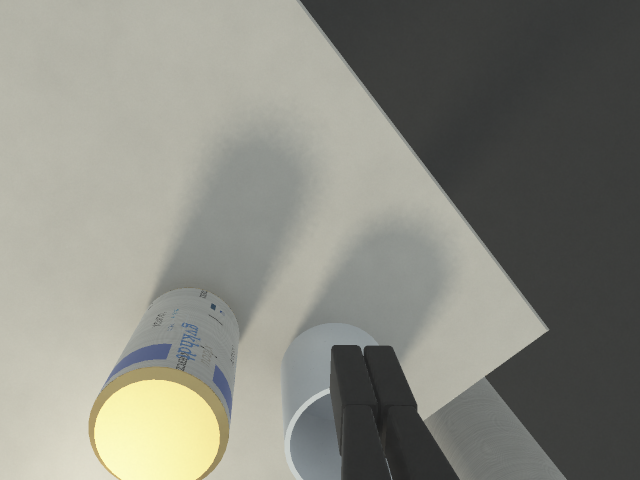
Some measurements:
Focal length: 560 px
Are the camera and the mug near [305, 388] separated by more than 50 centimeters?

nope

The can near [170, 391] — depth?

around 25.1 centimeters

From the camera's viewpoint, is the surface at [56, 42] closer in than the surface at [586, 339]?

yep

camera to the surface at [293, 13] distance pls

around 33.2 centimeters

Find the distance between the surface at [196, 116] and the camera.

around 34.1 centimeters

